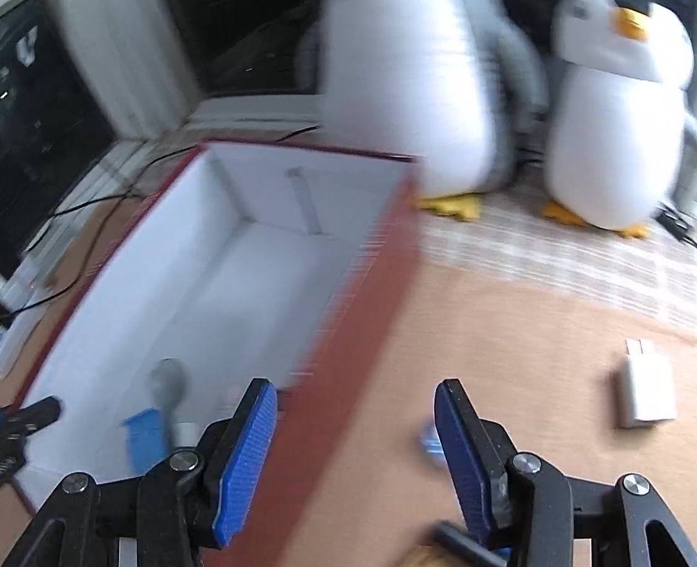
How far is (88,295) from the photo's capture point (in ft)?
0.76

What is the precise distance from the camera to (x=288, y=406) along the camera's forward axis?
156 millimetres

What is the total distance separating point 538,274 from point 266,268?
23.2cm

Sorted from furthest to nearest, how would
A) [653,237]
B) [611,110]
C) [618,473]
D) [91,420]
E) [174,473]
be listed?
[653,237] → [91,420] → [611,110] → [618,473] → [174,473]

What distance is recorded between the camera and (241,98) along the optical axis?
508mm

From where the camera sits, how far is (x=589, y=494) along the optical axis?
0.213 ft

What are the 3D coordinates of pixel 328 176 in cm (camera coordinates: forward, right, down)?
(27.6, -1.5, -7.9)

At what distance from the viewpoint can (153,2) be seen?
1.251 feet

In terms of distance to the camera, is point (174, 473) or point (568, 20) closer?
point (174, 473)

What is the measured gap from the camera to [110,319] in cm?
25.7

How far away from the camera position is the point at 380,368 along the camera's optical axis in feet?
0.87

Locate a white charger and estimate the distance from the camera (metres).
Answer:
[646, 386], 0.193 metres

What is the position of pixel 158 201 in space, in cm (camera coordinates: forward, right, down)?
(27.1, -14.9, -6.5)

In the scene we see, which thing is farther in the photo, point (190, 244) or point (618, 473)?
point (190, 244)

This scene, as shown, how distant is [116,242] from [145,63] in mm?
374

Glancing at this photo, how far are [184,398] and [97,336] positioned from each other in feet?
0.28

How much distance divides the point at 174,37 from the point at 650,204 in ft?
2.04

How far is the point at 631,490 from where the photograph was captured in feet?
0.19
